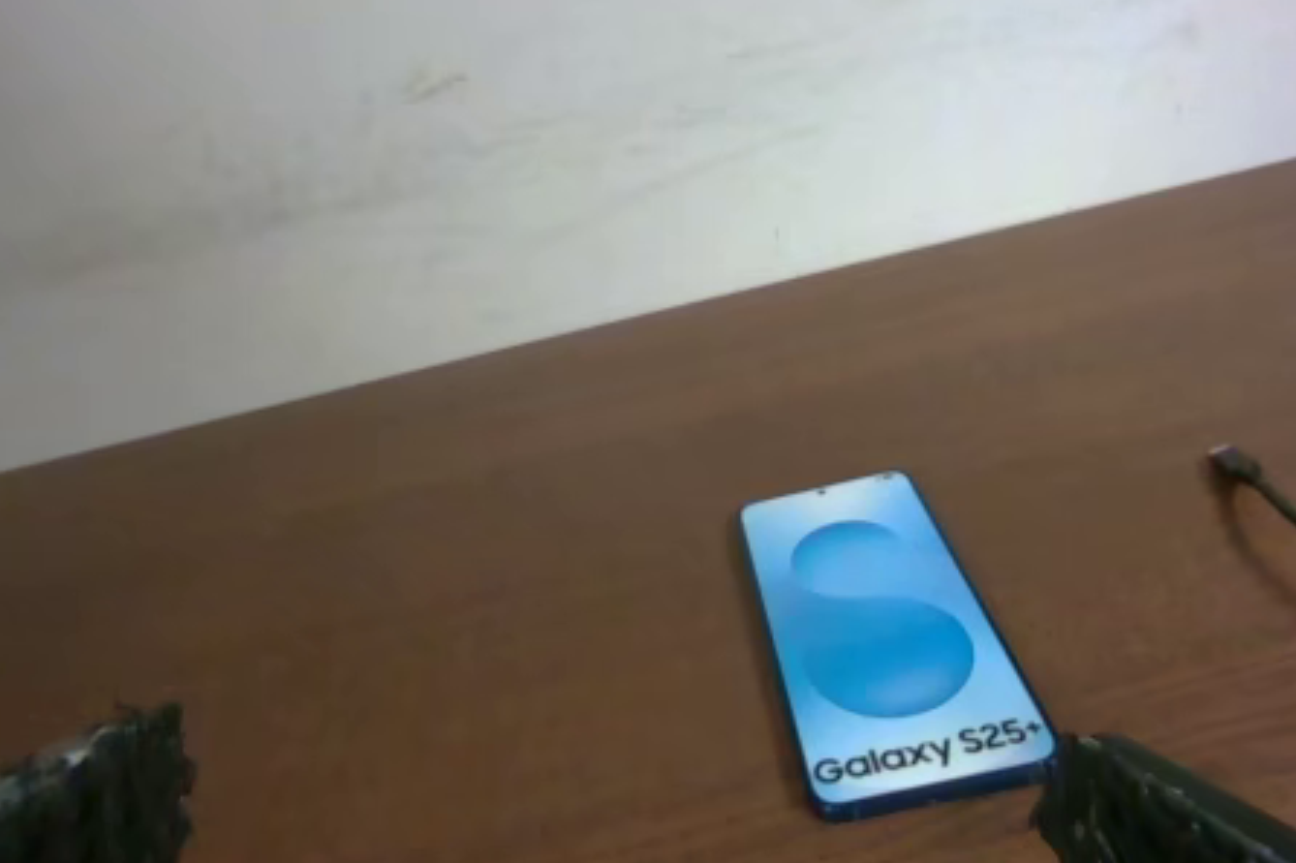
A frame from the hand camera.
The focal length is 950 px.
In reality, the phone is 0.07 m wide.
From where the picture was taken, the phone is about 0.30 m away.
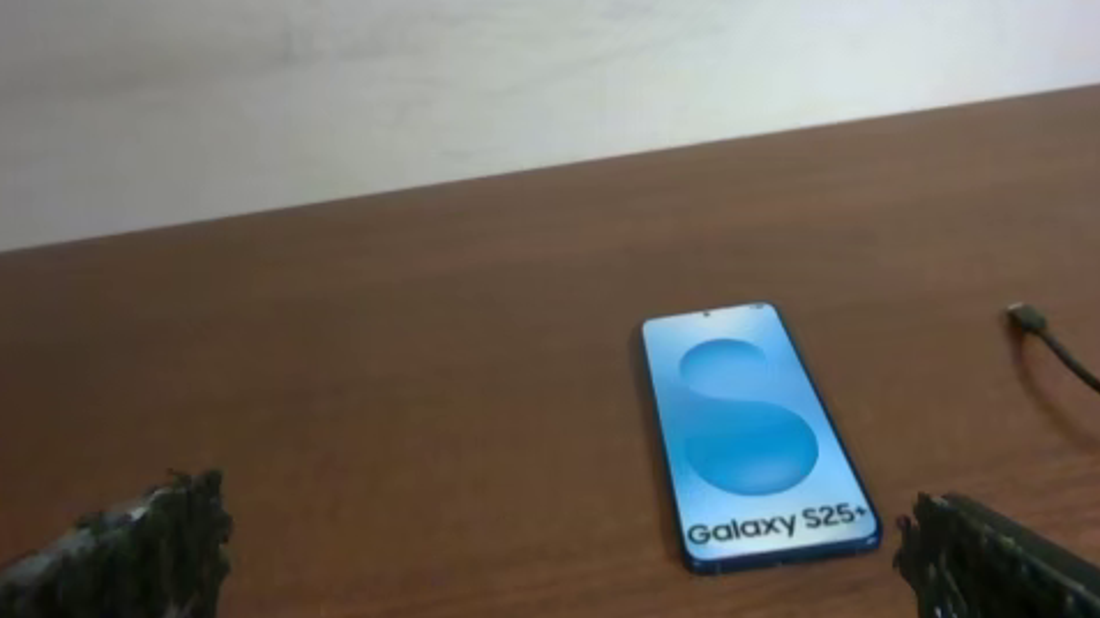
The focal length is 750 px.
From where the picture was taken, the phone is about 0.29 m away.
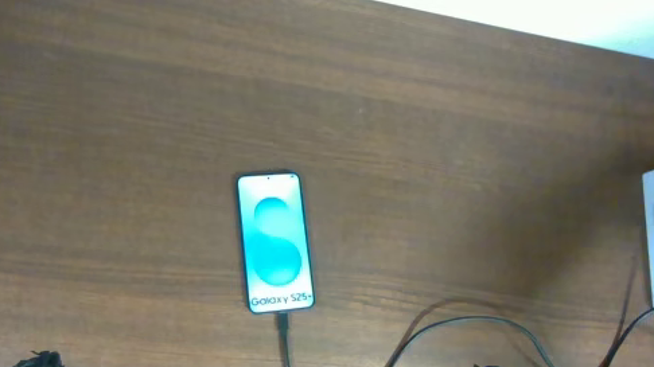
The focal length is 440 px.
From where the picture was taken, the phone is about 0.50 m away.
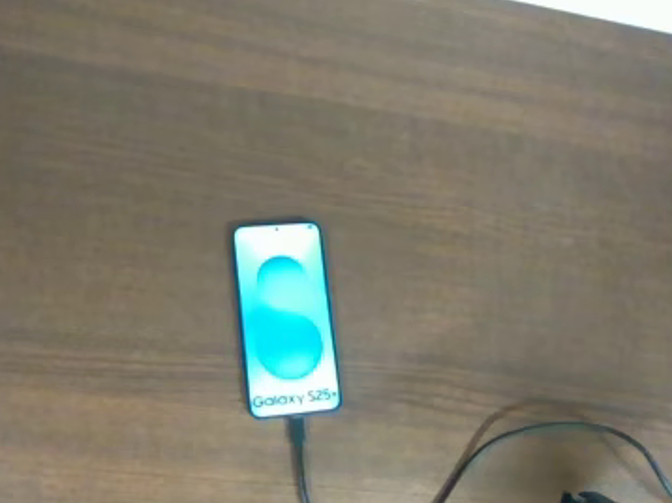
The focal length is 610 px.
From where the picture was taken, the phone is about 0.50 m away.
